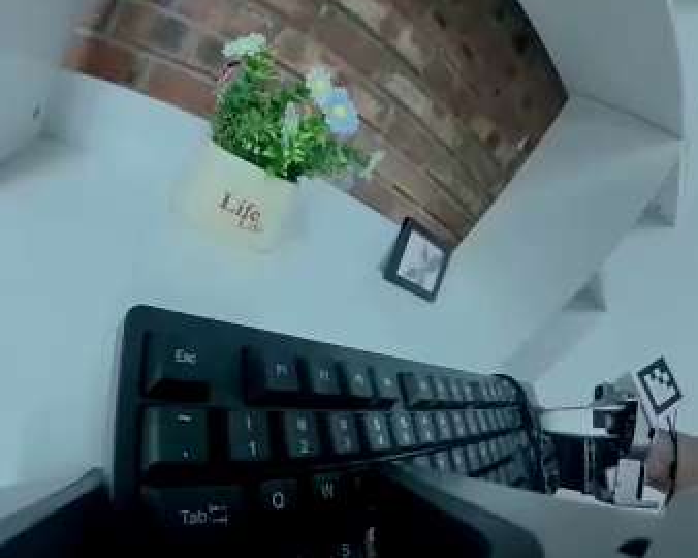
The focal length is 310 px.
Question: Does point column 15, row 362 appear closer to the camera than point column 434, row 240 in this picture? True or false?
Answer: True.

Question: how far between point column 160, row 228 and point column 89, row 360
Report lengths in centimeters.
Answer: 15.1

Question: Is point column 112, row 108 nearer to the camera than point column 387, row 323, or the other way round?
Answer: point column 112, row 108

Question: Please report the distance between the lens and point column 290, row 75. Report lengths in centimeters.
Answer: 39.3

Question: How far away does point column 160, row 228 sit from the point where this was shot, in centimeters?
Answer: 22.7

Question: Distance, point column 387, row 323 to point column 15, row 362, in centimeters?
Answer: 36.2

